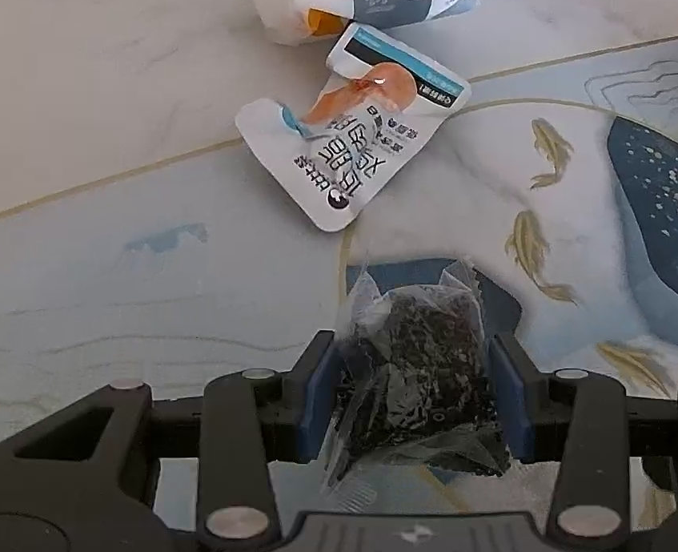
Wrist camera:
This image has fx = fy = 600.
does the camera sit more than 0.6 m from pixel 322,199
no
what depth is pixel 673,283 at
roughly 0.249 m
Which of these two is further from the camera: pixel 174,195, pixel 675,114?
pixel 675,114
